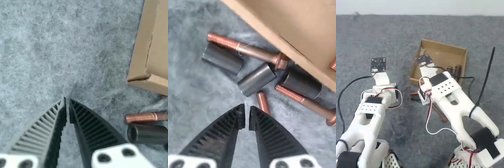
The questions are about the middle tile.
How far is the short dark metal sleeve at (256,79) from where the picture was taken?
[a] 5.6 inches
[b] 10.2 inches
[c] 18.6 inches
[a] 5.6 inches

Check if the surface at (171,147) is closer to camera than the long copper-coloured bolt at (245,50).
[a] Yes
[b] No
[b] No

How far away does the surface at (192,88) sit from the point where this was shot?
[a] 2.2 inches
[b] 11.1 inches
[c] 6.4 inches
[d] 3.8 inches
[c] 6.4 inches

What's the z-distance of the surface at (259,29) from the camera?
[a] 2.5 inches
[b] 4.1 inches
[b] 4.1 inches

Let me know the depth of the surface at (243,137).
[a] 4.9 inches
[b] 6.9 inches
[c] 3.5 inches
[b] 6.9 inches

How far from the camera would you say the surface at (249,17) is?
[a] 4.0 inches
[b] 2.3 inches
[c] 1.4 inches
[a] 4.0 inches

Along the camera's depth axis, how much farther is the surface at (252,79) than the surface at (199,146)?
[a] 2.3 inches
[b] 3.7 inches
[a] 2.3 inches

